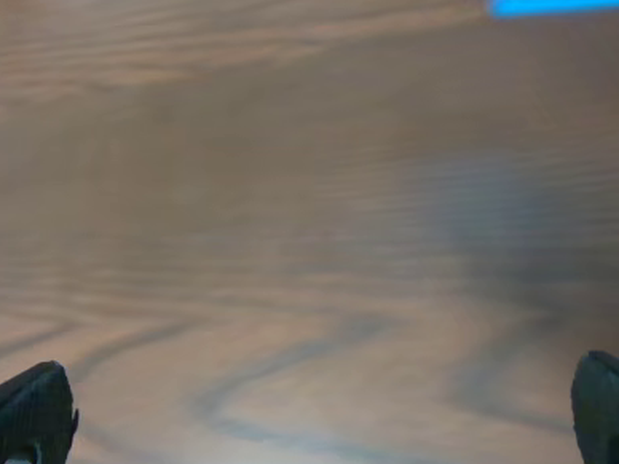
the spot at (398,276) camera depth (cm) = 27.1
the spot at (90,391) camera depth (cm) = 30.7
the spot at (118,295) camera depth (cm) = 32.4
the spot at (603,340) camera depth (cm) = 23.1
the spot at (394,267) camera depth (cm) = 27.3
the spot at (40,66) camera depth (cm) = 43.3
